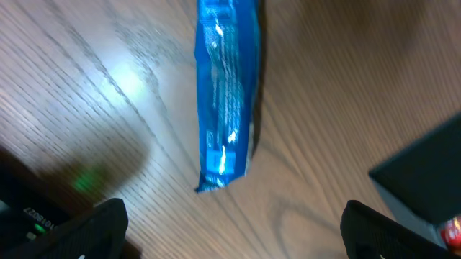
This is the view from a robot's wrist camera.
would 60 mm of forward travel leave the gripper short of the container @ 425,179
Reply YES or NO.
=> YES.
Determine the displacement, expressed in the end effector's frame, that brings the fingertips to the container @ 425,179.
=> Move the gripper 7.3 in to the right, 2.7 in down and 4.2 in forward.
